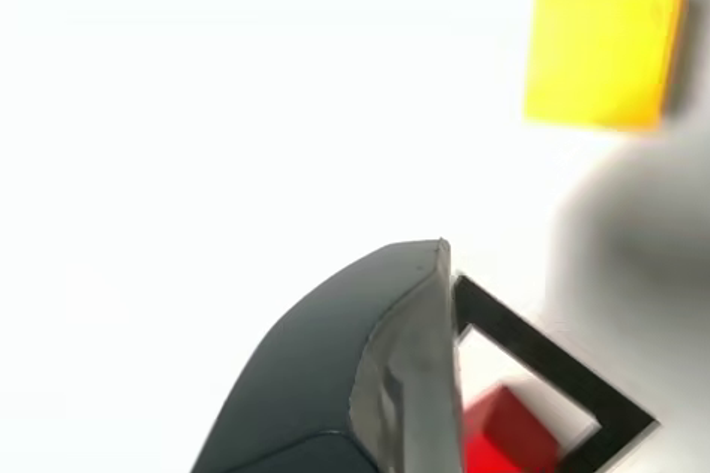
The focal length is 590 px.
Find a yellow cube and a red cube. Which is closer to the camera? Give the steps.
Yellow cube: pixel (605, 51), depth ≈ 16.6 cm
Red cube: pixel (496, 434), depth ≈ 23.6 cm
Depths: 16.6 < 23.6
Closer to the camera: yellow cube
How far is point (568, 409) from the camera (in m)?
0.26
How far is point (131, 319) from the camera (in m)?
0.32
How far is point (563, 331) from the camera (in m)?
0.24
